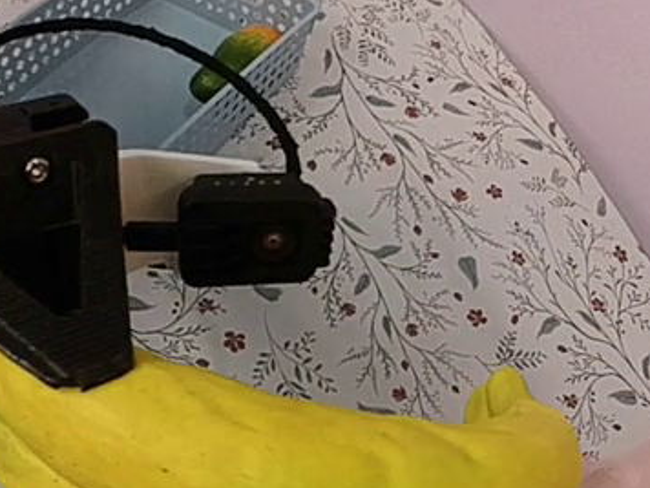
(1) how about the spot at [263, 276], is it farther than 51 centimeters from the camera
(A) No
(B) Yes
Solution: A
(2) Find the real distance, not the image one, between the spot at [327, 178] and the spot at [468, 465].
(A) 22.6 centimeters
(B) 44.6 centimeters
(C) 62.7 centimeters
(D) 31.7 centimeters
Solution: B
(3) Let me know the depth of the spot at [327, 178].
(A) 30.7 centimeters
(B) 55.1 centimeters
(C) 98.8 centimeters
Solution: B
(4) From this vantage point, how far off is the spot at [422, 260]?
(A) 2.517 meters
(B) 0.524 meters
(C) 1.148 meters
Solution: B
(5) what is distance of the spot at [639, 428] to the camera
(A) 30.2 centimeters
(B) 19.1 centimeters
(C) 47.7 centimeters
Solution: C
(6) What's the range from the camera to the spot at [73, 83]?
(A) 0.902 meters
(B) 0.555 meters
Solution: B
